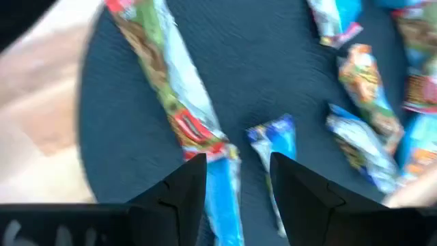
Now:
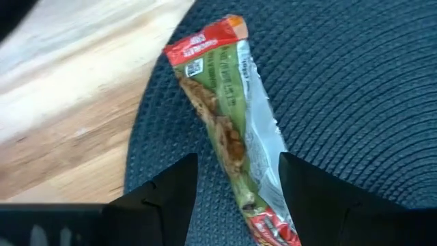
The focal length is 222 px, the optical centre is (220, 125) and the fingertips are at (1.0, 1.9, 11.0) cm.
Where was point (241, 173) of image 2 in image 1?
[165, 83]
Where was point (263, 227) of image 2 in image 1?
[183, 124]
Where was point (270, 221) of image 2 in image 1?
[187, 118]
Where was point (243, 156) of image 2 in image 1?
[166, 73]
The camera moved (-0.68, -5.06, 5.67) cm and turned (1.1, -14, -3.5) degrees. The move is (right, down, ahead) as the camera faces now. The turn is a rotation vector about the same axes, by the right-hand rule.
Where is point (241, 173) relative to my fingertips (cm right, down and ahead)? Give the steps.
In image 1: (165, 83)
Lens distortion: small
Without the rotation = (165, 83) rotated by (-1.1, 14, 3.5) degrees = (223, 87)
Parallax in y = 87 - 173 = -86 px
Pixels from centre = 87 - 125 = -38 px
Depth = (focal length · move down - pixels from centre · move ahead) / parallax = (222 · (-5.06) - (-38) · 5.67) / (-86) = (-1123.32 - (-215.46)) / (-86) = -907.86 / (-86) = 10.6 cm
Right of the camera = (x - centre x) · depth / focal length = (241 - 220) · 10.6 / 222 = 1.0 cm
Down from the camera = (y - centre y) · depth / focal length = (173 - 125) · 10.6 / 222 = 2.3 cm
From the fingertips = (right, down, depth) - fingertips = (1.0, 2.3, 10.6) - (1.0, 1.9, 11.0) = (0.0, 0.4, -0.4) cm
Is that point where the fingertips would close? yes
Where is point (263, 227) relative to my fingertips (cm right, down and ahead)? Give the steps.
In image 1: (183, 124)
Lens distortion: small
Without the rotation = (183, 124) rotated by (-1.1, 14, 3.5) degrees = (238, 128)
Parallax in y = 128 - 227 = -99 px
Pixels from centre = 128 - 125 = 3 px
Depth = (focal length · move down - pixels from centre · move ahead) / parallax = (222 · (-5.06) - 3 · 5.67) / (-99) = (-1123.32 - 17.01) / (-99) = -1140.33 / (-99) = 11.5 cm
Right of the camera = (x - centre x) · depth / focal length = (263 - 220) · 11.5 / 222 = 2.2 cm
Down from the camera = (y - centre y) · depth / focal length = (227 - 125) · 11.5 / 222 = 5.3 cm
From the fingertips = (right, down, depth) - fingertips = (2.2, 5.3, 11.5) - (1.0, 1.9, 11.0) = (1.2, 3.4, 0.5) cm
Is that point where the fingertips would close? no
